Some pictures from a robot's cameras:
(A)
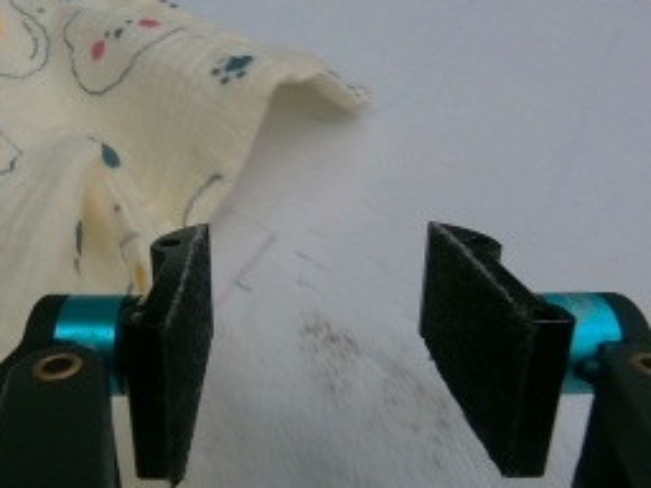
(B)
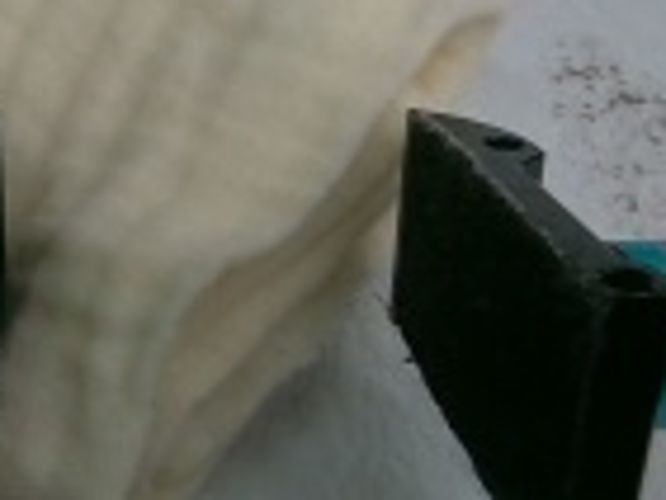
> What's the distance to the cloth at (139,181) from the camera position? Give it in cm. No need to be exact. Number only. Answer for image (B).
9
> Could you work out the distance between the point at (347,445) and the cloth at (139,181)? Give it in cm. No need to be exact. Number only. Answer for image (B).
4
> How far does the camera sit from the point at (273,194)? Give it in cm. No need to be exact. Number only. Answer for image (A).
20
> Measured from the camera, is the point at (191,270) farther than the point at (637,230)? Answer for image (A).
no
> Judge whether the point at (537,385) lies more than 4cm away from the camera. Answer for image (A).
yes
